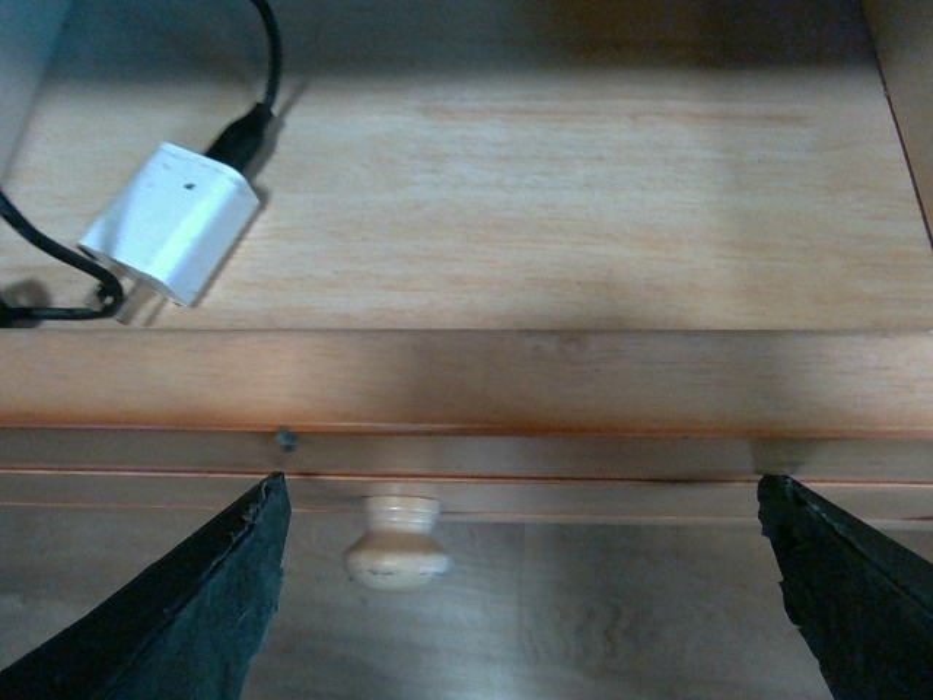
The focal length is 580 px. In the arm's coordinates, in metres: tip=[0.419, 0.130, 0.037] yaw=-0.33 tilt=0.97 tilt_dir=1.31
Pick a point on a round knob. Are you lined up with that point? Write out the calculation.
Round knob: at (398, 537)
Where the gripper would land, going straight down: (513, 486)
Offset right in the picture ≈ -0.022 m
Offset up in the picture ≈ -0.007 m
Picture right, in the arm's axes = (cos(yaw), sin(yaw)) = (cos(-0.33), sin(-0.33)) = (0.946, -0.324)
Picture up, in the arm's axes = (-sin(yaw), cos(yaw)) = (0.324, 0.946)
Move = offset right × picture right + offset up × picture up = -0.022 × (0.946, -0.324) + (-0.007) × (0.324, 0.946) = (-0.023, 0.001) m
Goal = tip + move = (0.419, 0.130) + (-0.023, 0.001) = (0.396, 0.131) m
Length of the move = √((-0.023)² + 0.001²) = 0.023 m
Lined up (within 0.02 m)? 0.023 ≥ 0.02, so no
